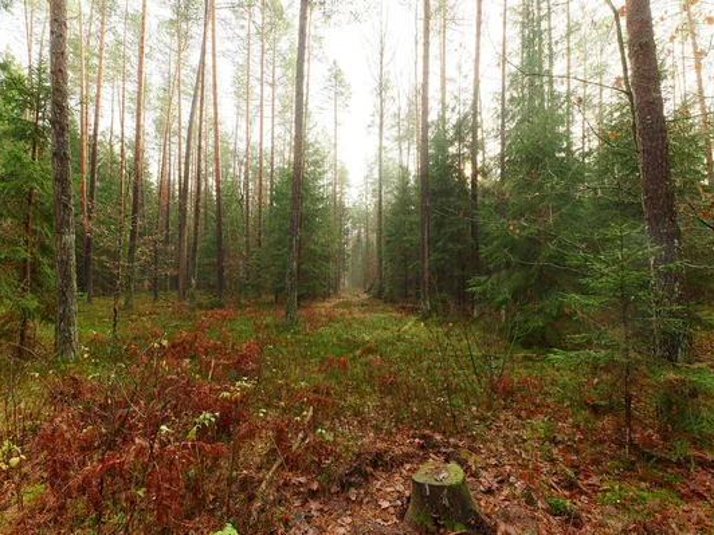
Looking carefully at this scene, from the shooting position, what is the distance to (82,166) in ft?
51.3

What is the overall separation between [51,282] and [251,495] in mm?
6361

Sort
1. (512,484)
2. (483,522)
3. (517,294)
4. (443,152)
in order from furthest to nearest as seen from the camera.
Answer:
(443,152) > (517,294) > (512,484) > (483,522)

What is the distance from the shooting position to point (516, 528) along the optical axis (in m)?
3.03

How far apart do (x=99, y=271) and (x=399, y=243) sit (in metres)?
22.4

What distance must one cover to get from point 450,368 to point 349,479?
14.1 ft

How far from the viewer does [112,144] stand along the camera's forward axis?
875 inches

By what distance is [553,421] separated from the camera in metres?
5.16

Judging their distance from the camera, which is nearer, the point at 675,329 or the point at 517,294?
the point at 675,329

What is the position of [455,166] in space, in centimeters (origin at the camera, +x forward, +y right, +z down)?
(1716, 514, -531)

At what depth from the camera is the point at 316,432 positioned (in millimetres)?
4530

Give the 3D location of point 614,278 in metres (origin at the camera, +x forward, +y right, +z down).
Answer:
(3.95, 3.04, 0.13)

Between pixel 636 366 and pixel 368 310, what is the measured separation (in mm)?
14922

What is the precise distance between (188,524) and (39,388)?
420 cm

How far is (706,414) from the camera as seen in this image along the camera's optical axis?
3659 millimetres

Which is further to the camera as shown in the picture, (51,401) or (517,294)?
(517,294)

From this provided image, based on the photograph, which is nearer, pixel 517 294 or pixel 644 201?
pixel 644 201

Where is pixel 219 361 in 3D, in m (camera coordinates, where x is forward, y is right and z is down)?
(6.51, -2.83, 1.92)

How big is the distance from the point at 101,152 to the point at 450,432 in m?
34.4

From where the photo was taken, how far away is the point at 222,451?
355 cm

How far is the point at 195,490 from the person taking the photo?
3.07 meters

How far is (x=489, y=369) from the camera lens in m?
6.24

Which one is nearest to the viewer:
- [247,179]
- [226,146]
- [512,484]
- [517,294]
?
[512,484]
